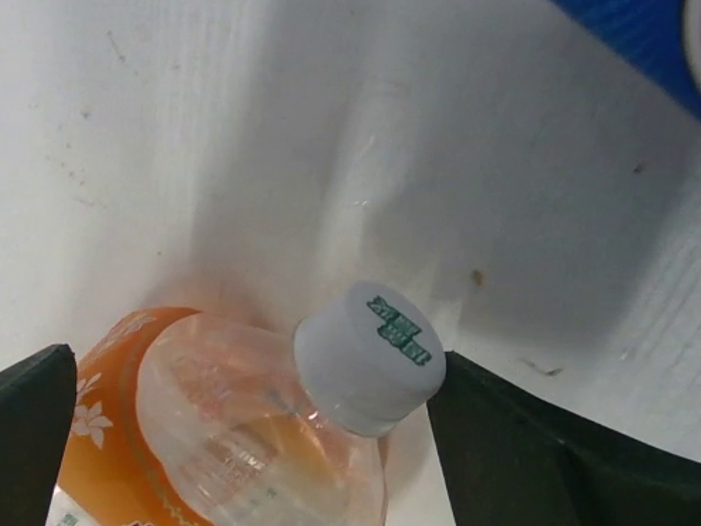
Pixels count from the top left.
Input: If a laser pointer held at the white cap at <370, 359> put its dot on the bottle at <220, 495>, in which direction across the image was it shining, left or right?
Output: left
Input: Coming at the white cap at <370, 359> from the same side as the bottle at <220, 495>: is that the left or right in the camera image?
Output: left
